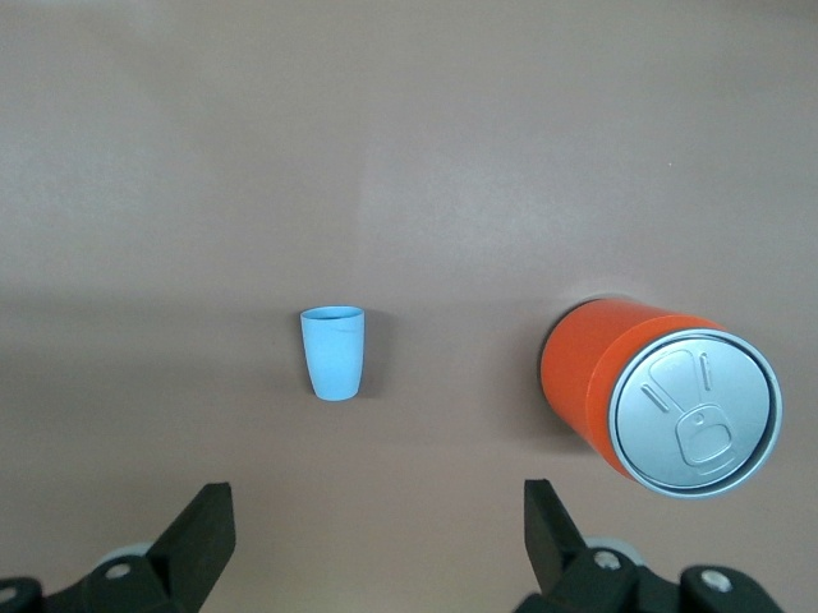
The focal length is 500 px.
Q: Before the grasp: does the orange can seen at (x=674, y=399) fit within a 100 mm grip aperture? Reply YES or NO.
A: NO
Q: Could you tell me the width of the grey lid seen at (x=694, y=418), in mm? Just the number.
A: 163
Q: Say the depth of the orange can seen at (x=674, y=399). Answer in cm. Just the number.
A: 46.0
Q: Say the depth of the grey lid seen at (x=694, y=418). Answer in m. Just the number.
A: 0.461
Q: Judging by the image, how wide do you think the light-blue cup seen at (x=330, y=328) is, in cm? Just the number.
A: 6.9
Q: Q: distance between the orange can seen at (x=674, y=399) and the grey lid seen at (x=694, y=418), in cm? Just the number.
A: 2.8
